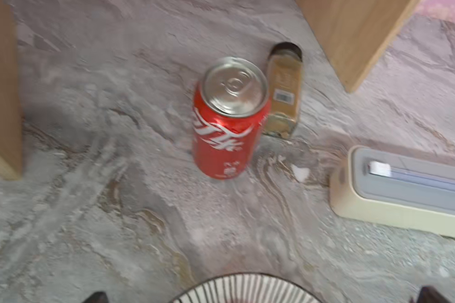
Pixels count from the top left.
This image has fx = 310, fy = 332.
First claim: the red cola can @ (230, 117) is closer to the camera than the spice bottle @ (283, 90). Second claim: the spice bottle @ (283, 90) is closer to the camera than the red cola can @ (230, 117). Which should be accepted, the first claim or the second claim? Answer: The first claim.
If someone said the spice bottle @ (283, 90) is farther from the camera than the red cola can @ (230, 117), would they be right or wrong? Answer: Right.
